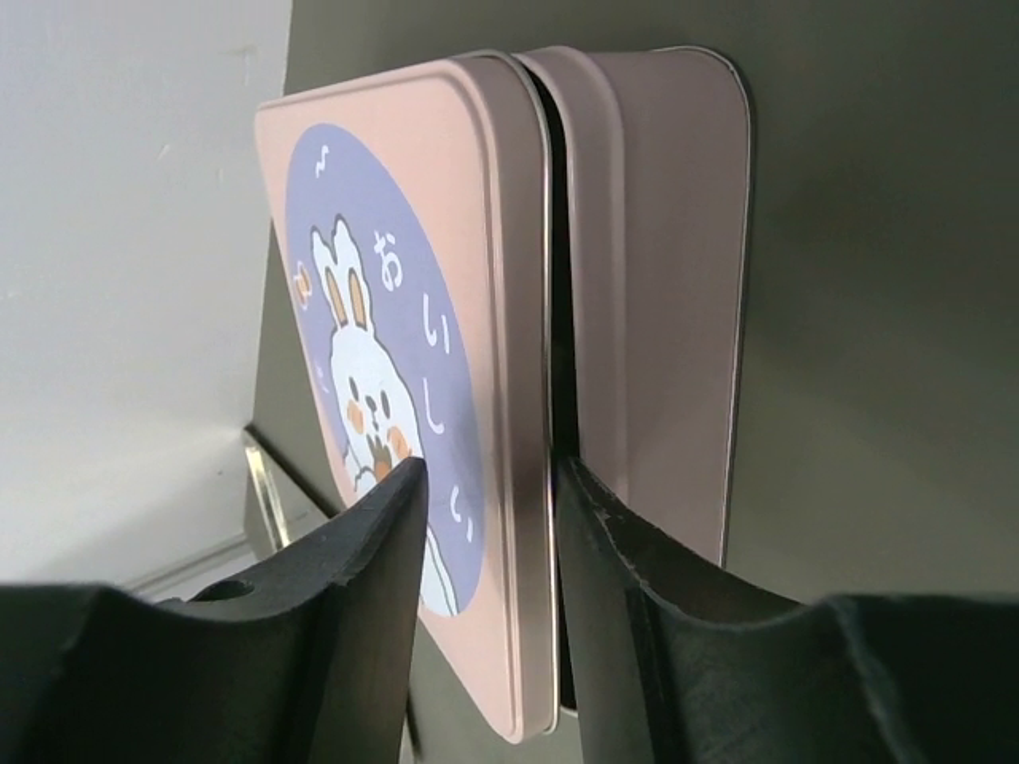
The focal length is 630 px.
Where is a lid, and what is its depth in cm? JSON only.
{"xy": [405, 175], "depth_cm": 13.8}
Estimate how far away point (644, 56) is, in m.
0.13
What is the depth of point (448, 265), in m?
0.13
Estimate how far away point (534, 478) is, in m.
0.14
